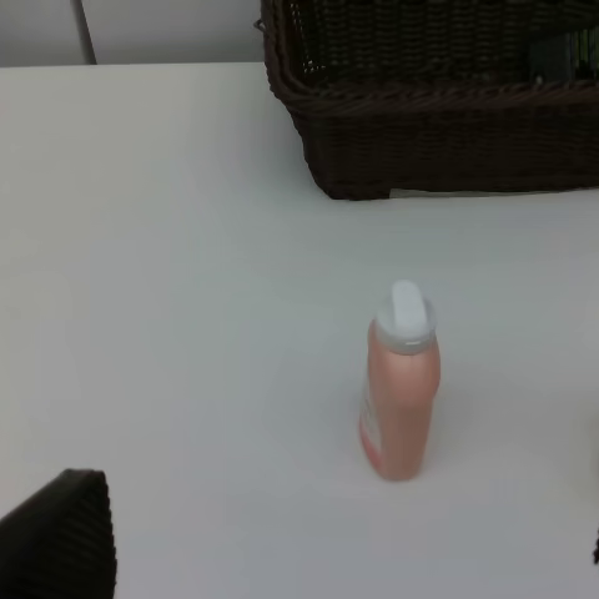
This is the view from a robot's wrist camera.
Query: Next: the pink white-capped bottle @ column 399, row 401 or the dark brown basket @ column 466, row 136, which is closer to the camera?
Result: The pink white-capped bottle.
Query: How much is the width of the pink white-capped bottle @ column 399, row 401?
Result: Approx. 0.035m.
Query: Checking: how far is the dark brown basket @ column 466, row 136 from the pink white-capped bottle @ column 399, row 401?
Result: Approx. 0.211m.
